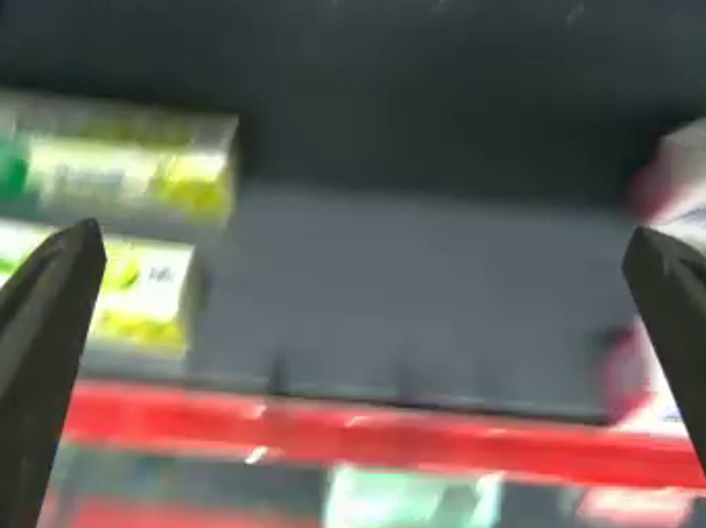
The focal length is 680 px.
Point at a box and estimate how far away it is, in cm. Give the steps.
Pixel: (63, 154)
Edge pixels: (31, 207), (45, 96)
Apparent span = √((45 − 31)² + (207 − 96)²) = 112 px
Actual span ≈ 6.3 cm
Distance = focal length × actual span / apparent span = 680 × 6.3 / 112 = 38.2 cm
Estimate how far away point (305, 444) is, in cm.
35.6
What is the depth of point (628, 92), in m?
0.46
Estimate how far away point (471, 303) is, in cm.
38.5
